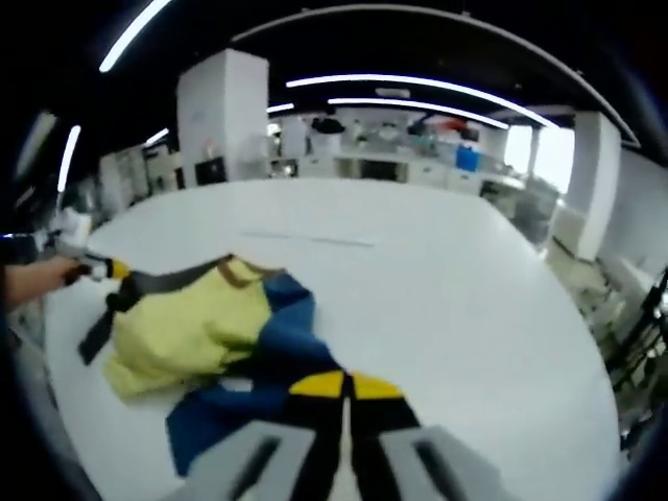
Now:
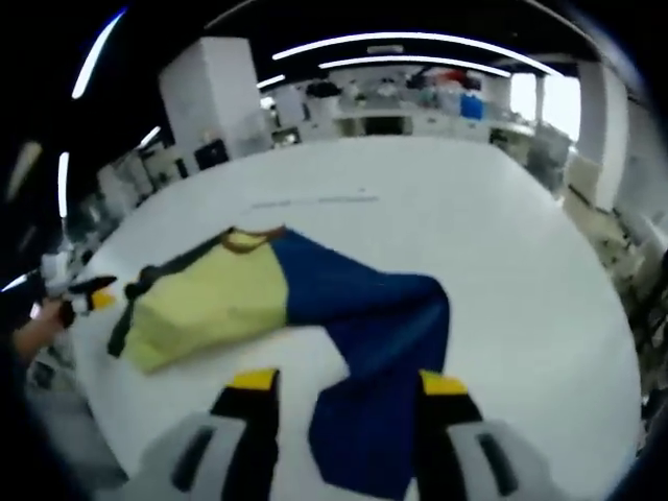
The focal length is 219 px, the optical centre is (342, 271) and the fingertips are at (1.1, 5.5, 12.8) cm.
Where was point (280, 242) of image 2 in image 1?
[272, 277]
